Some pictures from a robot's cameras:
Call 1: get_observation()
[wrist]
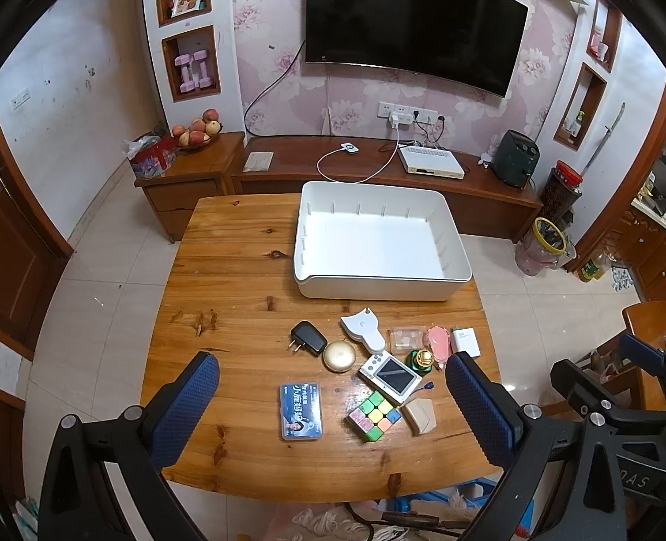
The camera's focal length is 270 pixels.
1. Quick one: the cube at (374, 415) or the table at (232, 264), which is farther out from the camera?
the table
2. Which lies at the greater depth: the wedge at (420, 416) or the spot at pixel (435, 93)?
the spot at pixel (435, 93)
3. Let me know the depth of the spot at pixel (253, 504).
676mm
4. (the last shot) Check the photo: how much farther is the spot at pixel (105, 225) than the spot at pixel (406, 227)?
848mm
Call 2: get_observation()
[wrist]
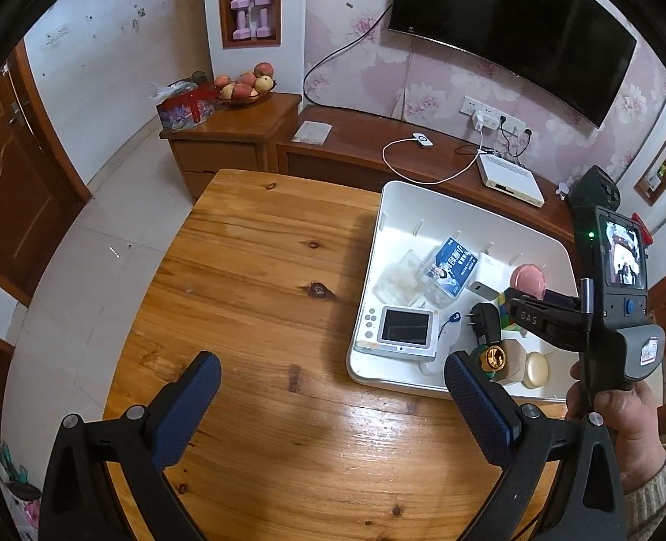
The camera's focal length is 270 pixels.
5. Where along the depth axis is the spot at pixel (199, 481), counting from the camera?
198mm
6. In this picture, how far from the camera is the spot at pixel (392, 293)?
330mm
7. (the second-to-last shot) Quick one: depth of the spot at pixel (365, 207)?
589mm
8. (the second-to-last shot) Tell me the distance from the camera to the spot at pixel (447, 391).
388mm
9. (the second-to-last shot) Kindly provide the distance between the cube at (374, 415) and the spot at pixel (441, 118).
1490mm
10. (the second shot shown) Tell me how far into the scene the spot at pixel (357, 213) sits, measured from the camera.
398mm
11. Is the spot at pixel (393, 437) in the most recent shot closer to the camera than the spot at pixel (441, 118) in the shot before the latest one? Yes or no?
yes
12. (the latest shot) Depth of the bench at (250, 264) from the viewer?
339mm
